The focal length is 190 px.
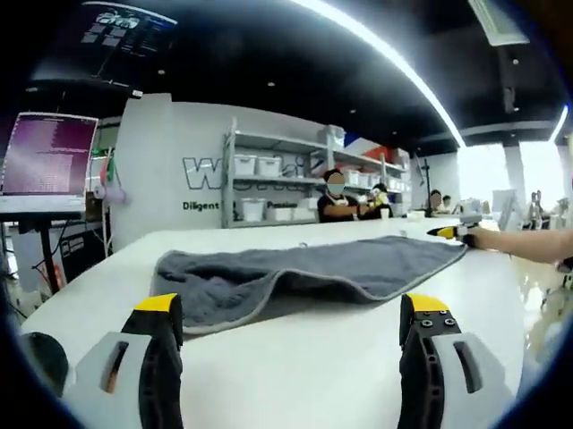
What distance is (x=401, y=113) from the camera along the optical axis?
3.00 meters

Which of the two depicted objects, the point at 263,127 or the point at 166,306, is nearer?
the point at 166,306

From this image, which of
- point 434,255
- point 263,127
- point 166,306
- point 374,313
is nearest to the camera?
point 166,306

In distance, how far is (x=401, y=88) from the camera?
2.23 metres

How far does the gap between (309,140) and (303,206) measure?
142.9 cm

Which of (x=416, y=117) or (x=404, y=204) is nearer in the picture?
(x=416, y=117)

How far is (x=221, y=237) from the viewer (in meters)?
0.78

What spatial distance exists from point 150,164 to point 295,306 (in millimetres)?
2726

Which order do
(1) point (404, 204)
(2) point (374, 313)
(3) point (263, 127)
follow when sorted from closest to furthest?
1. (2) point (374, 313)
2. (3) point (263, 127)
3. (1) point (404, 204)

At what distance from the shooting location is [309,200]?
2792 millimetres

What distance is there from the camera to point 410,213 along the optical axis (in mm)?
1339

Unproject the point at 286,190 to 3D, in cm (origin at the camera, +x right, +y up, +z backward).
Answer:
(-6.5, 39.7, -320.1)

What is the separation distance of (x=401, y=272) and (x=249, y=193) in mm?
2767

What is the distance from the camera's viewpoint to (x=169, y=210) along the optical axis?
7.514ft

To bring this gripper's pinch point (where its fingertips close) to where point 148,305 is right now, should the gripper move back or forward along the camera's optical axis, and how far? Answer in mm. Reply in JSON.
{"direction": "back", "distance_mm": 48}

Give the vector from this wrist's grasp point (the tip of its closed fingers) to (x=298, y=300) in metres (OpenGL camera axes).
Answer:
(0.014, -0.060, -0.101)

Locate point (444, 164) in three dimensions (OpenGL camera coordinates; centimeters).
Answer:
(503.0, 163.9, -450.6)

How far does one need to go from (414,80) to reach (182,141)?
3.42 meters

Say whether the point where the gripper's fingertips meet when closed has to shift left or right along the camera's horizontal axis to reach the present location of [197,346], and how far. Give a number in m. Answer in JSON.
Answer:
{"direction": "left", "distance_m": 0.078}

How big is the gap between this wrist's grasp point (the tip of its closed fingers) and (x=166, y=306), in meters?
0.08

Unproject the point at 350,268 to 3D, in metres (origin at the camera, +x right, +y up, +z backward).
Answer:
(0.101, -0.090, -0.296)

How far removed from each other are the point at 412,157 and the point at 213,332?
6583 mm

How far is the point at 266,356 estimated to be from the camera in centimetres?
12.2

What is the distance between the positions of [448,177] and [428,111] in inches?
116.45

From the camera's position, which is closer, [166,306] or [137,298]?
[166,306]

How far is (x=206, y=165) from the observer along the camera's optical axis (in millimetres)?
2542

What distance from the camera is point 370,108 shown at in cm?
294.7
